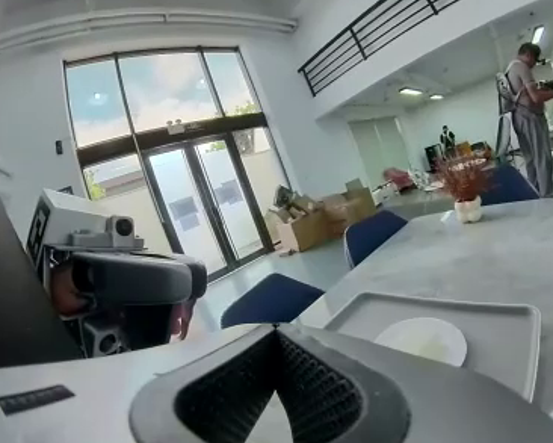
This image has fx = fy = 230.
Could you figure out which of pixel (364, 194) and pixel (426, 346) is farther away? pixel (364, 194)
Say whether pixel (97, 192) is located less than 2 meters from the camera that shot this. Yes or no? no
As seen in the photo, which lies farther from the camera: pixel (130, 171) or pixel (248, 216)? pixel (248, 216)
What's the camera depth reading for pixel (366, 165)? around 5.70 meters
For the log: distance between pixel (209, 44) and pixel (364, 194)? around 4.37 meters
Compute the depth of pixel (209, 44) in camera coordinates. around 3.88 meters
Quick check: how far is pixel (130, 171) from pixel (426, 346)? around 3.96 meters
